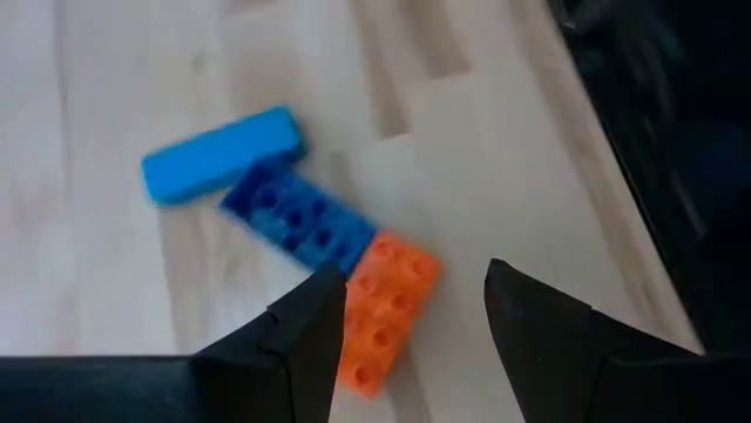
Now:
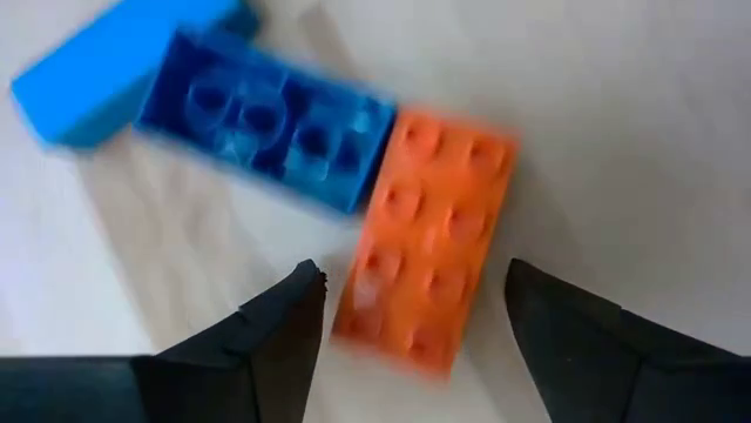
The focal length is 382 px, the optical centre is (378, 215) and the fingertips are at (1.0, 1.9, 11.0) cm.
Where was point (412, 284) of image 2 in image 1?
[364, 335]
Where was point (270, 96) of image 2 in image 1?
[303, 206]
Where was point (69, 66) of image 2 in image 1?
[184, 158]
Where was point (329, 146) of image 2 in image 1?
[330, 242]
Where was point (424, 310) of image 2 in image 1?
[368, 353]
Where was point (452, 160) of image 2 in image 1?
[401, 266]
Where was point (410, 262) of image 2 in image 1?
[365, 322]
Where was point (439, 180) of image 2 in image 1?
[391, 277]
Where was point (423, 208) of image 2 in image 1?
[379, 291]
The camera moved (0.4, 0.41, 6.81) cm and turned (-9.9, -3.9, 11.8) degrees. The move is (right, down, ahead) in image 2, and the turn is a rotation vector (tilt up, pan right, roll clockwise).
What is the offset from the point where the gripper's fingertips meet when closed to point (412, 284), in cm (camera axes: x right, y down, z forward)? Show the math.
In image 1: (364, 335)
Lens distortion: small
With the camera's turn undone = (364, 335) rotated by (9.9, 3.9, -11.8) degrees = (407, 264)
Disparity in y = 264 − 284 = -20 px
Pixels from centre = 264 − 215 = 49 px
Depth = (focal length × move down − pixels from centre × move ahead) ÷ disparity = (382 × 0.41 − 49 × 6.81) ÷ (-20) = (156.62 − 333.69) ÷ (-20) = -177.07 ÷ (-20) = 8.9 cm
Right of the camera = (x − centre x) × depth ÷ focal length = (412 − 378) × 8.9 ÷ 382 = 0.8 cm
Down from the camera = (y − centre y) × depth ÷ focal length = (284 − 215) × 8.9 ÷ 382 = 1.6 cm
Offset = (right, down, depth) − fingertips = (0.8, 1.6, 8.9) − (1.0, 1.9, 11.0) = (-0.2, -0.3, -2.1) cm
Between the fingers? maybe
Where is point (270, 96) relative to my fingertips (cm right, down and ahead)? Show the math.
In image 1: (303, 206)
Lens distortion: small
With the camera's turn undone = (303, 206) rotated by (9.9, 3.9, -11.8) degrees = (322, 153)
Disparity in y = 153 − 96 = 57 px
Pixels from centre = 153 − 215 = -62 px
Depth = (focal length × move down − pixels from centre × move ahead) ÷ disparity = (382 × 0.41 − (-62) × 6.81) ÷ 57 = (156.62 − (-422.22)) ÷ 57 = 578.84 ÷ 57 = 10.2 cm
Right of the camera = (x − centre x) × depth ÷ focal length = (270 − 378) × 10.2 ÷ 382 = -2.9 cm
Down from the camera = (y − centre y) × depth ÷ focal length = (96 − 215) × 10.2 ÷ 382 = -3.2 cm
Offset = (right, down, depth) − fingertips = (-2.9, -3.2, 10.2) − (1.0, 1.9, 11.0) = (-3.9, -5.1, -0.8) cm
Between the fingers? no
